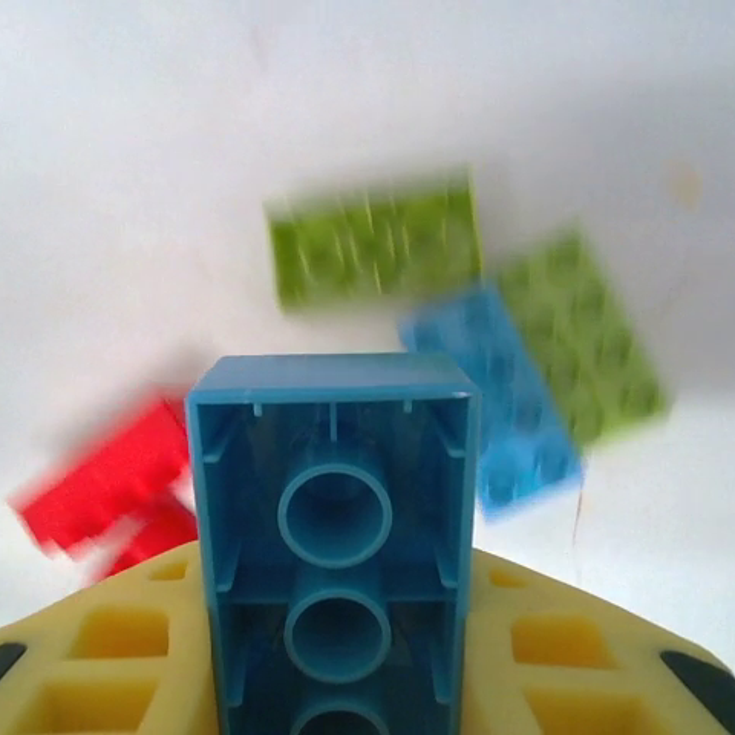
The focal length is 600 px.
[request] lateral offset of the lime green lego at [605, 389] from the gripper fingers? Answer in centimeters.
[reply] 8.0 centimeters to the right
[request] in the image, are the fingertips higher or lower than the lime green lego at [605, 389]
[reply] lower
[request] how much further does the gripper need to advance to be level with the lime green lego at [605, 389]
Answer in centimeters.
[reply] 9.0 centimeters
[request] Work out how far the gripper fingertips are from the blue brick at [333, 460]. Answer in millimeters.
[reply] 35 millimeters
